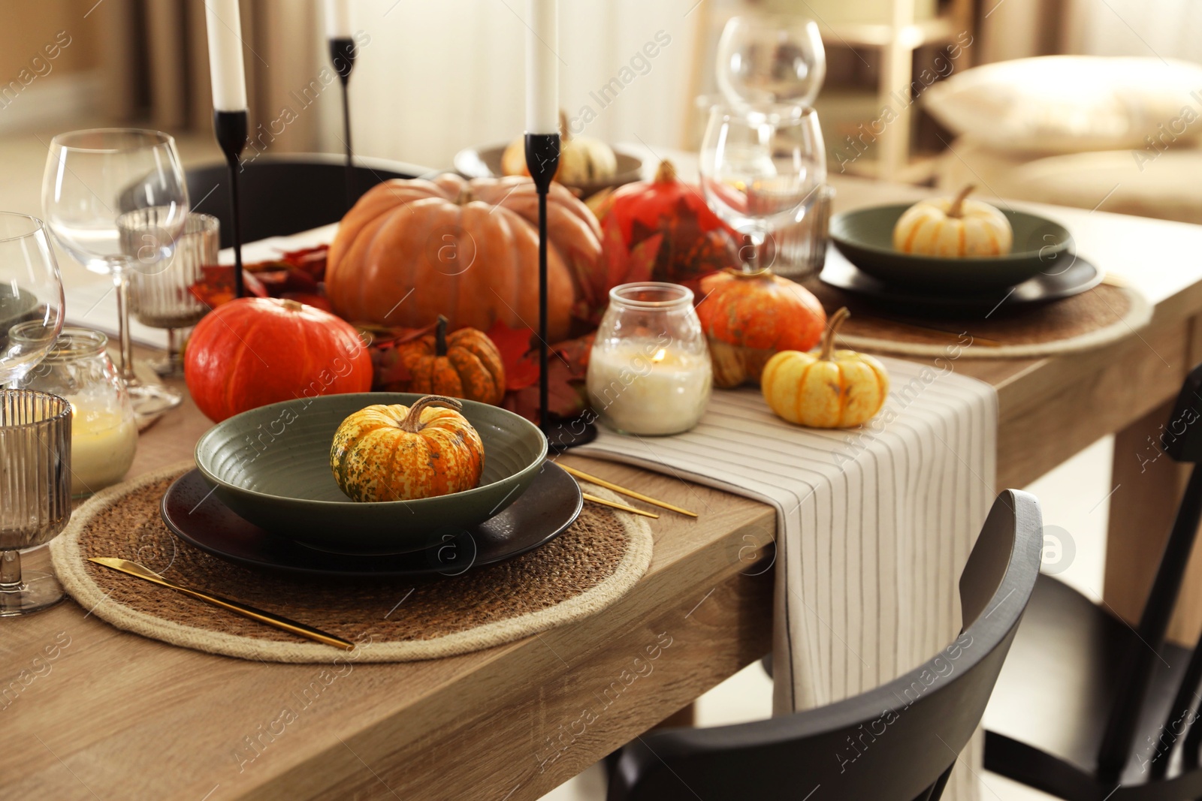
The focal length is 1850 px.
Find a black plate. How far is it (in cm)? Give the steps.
Position in the image: (434, 560)
Endpoints: (167, 528), (575, 520)
Apparent span = sqrt((575 - 167)**2 + (528 - 520)**2) = 408 px
True span ~ 25.7 cm
Distance from the camera = focal length * true span / apparent span = 1850 * 25.7 / 408 = 116.5 cm
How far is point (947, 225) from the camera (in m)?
1.709
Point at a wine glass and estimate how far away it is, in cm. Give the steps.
Position in the image: (98, 208)
Endpoints: (102, 128), (150, 414)
Apparent span = sqrt((150 - 102)**2 + (414 - 128)**2) = 290 px
True span ~ 22.1 cm
Distance from the camera = focal length * true span / apparent span = 1850 * 22.1 / 290 = 141.0 cm
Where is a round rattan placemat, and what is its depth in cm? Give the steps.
Position in the image: (339, 602)
Endpoints: (60, 578), (623, 592)
Apparent span = sqrt((623 - 60)**2 + (592 - 578)**2) = 563 px
True span ~ 34.6 cm
Distance from the camera = focal length * true span / apparent span = 1850 * 34.6 / 563 = 113.7 cm
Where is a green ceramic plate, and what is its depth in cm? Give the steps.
Position in the image: (309, 492)
Endpoints: (196, 465), (533, 480)
Apparent span = sqrt((533 - 196)**2 + (480 - 465)**2) = 337 px
True span ~ 21.9 cm
Distance from the camera = focal length * true span / apparent span = 1850 * 21.9 / 337 = 120.2 cm
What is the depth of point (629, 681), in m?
1.220
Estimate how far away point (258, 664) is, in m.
1.068
